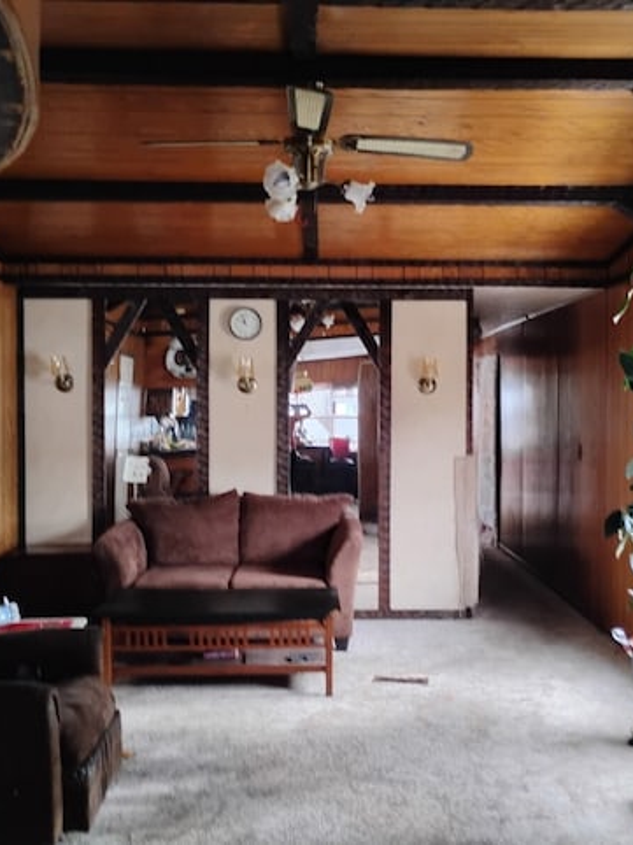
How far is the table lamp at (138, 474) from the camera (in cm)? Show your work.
Endpoints: (135, 454), (135, 499)
True size ≈ 37.2 cm
Apparent size = 499 - 454 = 45 px
Focal length ≈ 750 px
Depth = focal length * true size / apparent size = 750 * 37.2 / 45 = 620.0 cm
